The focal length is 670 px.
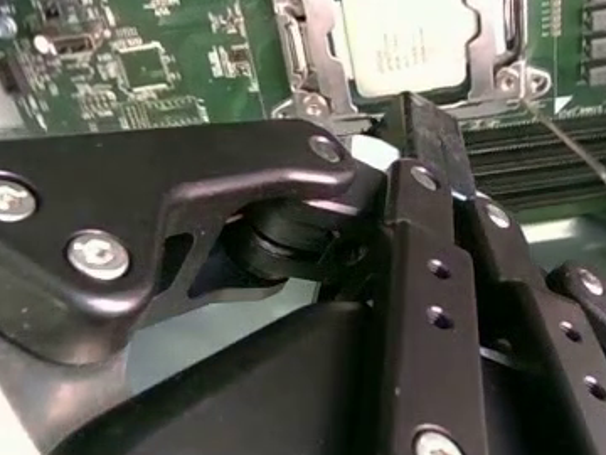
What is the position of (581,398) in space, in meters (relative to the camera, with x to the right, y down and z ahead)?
(0.033, 0.020, 0.078)

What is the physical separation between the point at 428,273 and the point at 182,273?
0.035m

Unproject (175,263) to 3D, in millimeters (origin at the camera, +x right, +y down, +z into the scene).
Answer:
(-18, 5, 98)

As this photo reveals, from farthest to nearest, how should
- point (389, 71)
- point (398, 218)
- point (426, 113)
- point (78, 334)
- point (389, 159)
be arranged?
point (389, 71), point (426, 113), point (389, 159), point (398, 218), point (78, 334)

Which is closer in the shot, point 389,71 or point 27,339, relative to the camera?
point 27,339

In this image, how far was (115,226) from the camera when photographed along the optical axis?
79mm

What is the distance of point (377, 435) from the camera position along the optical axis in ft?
0.209

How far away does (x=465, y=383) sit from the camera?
0.073 meters

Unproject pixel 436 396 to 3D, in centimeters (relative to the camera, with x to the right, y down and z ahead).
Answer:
(1.4, 1.7, 6.9)

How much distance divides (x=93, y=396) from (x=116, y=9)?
0.184 meters

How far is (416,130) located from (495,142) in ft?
0.387

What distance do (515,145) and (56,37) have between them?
16.9 cm

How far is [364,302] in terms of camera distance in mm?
91

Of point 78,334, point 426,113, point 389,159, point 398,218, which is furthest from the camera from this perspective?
point 426,113

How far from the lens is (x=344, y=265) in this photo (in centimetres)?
11.2

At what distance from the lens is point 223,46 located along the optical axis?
0.233 m

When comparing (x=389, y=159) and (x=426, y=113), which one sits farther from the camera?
(x=426, y=113)

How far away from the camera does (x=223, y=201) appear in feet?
0.315

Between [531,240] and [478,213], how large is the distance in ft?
0.531

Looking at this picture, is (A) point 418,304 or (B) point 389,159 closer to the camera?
(A) point 418,304

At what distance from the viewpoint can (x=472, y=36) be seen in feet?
0.714

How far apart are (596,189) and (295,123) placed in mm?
185

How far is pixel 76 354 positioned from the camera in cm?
7.4
